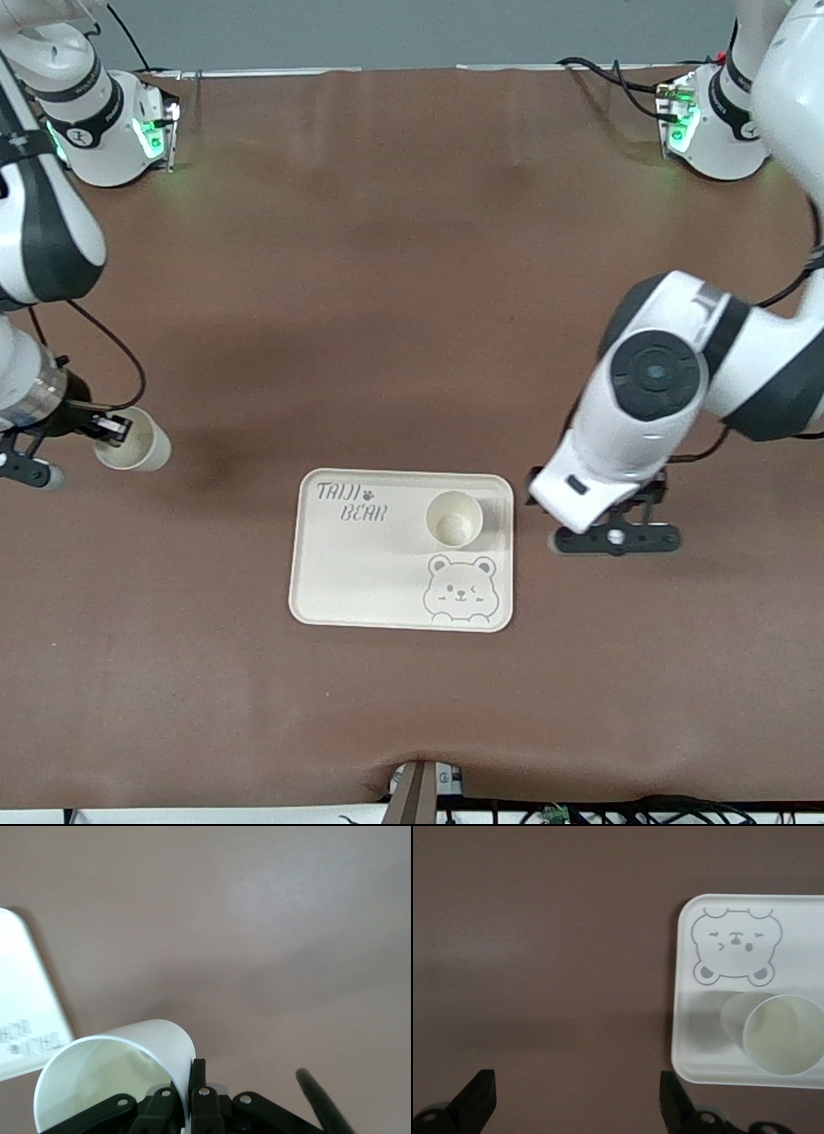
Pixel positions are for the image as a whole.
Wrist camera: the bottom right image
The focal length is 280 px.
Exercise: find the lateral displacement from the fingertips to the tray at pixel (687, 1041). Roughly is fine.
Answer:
0.12 m to the right.
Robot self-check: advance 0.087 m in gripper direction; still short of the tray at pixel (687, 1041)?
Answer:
Yes.
